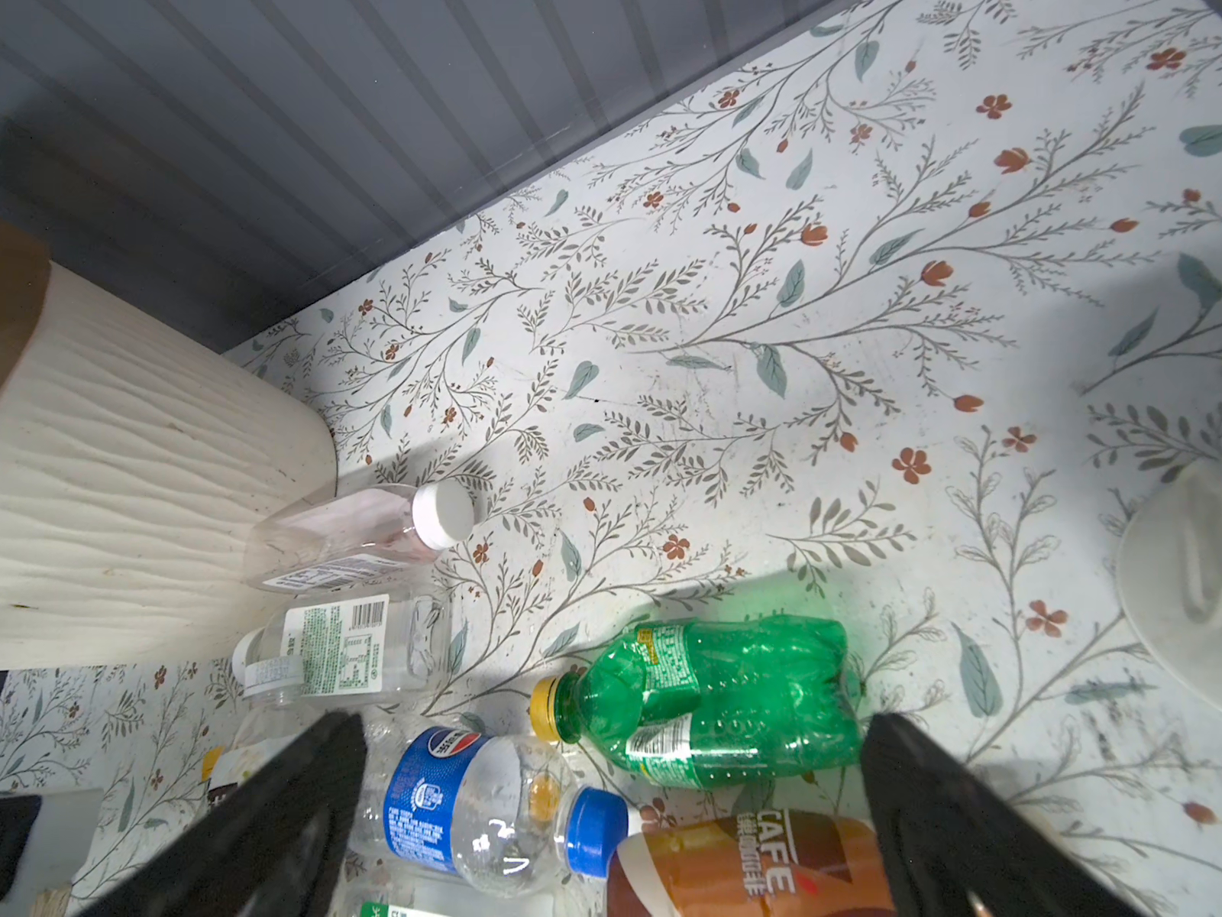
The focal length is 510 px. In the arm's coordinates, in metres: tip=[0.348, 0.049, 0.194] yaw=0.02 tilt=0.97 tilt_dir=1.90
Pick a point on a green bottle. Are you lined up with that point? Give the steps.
Green bottle: pixel (710, 704)
Going straight down, the gripper lands at: (757, 724)
Gap right in the picture ≈ -0.020 m
Gap up in the picture ≈ 0.007 m
Picture right, in the arm's axes = (cos(yaw), sin(yaw)) = (cos(0.02), sin(0.02)) = (1.000, 0.020)
Picture up, in the arm's axes = (-sin(yaw), cos(yaw)) = (-0.020, 1.000)
Move = gap right * picture right + gap up * picture up = -0.020 * (1.000, 0.020) + 0.007 * (-0.020, 1.000) = (-0.020, 0.007) m
Target = tip + move = (0.348, 0.049) + (-0.020, 0.007) = (0.328, 0.056) m
Distance to move = sqrt((-0.020)^2 + 0.007^2) = 0.021 m
Lined up (within 0.02 m)? 0.021 >= 0.02, so no
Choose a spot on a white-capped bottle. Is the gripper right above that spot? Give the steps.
White-capped bottle: pixel (389, 526)
Going straight down, the gripper lands at: (757, 724)
Gap right in the picture ≈ -0.216 m
Gap up in the picture ≈ 0.101 m
Picture right, in the arm's axes = (cos(yaw), sin(yaw)) = (cos(0.02), sin(0.02)) = (1.000, 0.020)
Picture up, in the arm's axes = (-sin(yaw), cos(yaw)) = (-0.020, 1.000)
Move = gap right * picture right + gap up * picture up = -0.216 * (1.000, 0.020) + 0.101 * (-0.020, 1.000) = (-0.218, 0.097) m
Target = tip + move = (0.348, 0.049) + (-0.218, 0.097) = (0.130, 0.146) m
Distance to move = sqrt((-0.218)^2 + 0.097^2) = 0.239 m
Lined up (within 0.02 m)? 0.239 >= 0.02, so no
